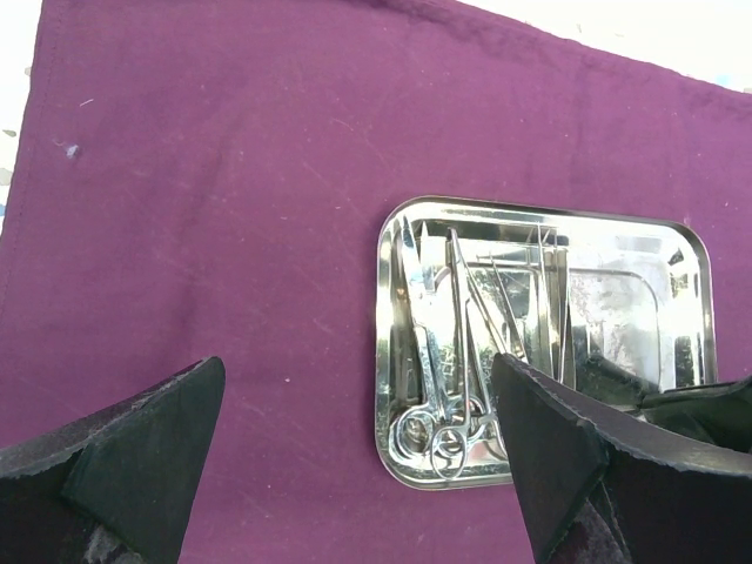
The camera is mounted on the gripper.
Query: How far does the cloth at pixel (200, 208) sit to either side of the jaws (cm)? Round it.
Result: left: 9
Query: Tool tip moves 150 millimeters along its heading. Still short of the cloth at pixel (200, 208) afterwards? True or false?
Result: false
